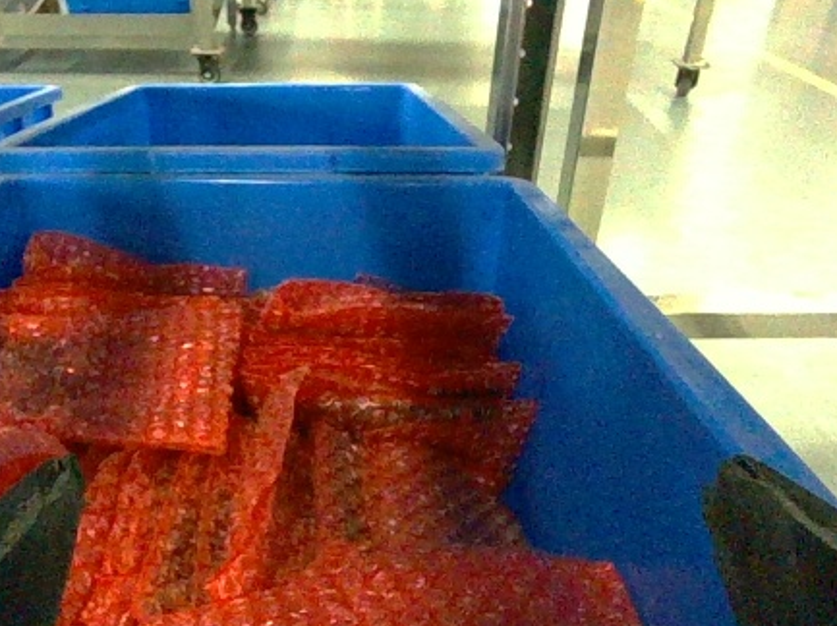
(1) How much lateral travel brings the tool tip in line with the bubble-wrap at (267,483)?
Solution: Left 1.3 inches.
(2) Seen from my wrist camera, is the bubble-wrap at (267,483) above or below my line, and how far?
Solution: Down 6.0 inches.
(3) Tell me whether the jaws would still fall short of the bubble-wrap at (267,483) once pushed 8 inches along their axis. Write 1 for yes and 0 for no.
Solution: 0
